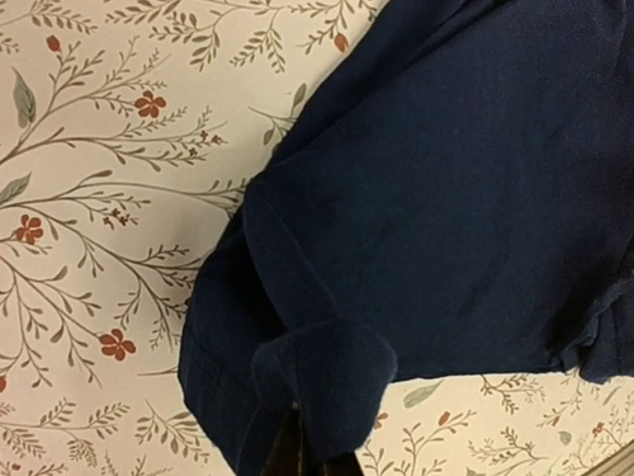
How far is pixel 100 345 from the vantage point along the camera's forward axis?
0.207 m

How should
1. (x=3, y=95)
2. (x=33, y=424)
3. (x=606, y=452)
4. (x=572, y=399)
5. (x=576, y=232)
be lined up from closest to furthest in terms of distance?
(x=3, y=95), (x=33, y=424), (x=576, y=232), (x=572, y=399), (x=606, y=452)

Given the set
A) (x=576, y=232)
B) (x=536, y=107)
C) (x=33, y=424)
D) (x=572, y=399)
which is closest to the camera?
(x=33, y=424)

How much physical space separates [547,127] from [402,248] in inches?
5.54

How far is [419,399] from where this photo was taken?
26.9 cm

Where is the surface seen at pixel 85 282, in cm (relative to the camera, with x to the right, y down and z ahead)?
(-11.9, 2.4, 20.1)

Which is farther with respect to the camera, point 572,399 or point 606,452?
point 606,452

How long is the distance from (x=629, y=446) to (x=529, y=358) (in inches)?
11.14

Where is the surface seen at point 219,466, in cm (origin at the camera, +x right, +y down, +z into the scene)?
(-5.9, 14.1, 23.7)

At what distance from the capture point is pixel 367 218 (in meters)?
0.230

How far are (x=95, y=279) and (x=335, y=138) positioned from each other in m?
0.144

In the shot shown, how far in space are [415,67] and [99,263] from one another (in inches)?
7.81

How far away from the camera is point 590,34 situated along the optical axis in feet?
0.816

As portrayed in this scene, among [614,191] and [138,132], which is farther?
[614,191]

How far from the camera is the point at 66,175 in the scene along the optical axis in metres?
0.190

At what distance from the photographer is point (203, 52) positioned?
0.200 metres

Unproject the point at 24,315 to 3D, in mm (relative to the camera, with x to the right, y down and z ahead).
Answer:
(-155, 44, 193)

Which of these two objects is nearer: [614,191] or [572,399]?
[614,191]

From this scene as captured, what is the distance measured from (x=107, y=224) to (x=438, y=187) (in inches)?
7.08

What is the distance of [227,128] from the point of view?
0.210m

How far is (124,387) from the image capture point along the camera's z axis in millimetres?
214

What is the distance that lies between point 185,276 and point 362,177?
0.345 feet

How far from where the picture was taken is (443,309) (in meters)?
0.256
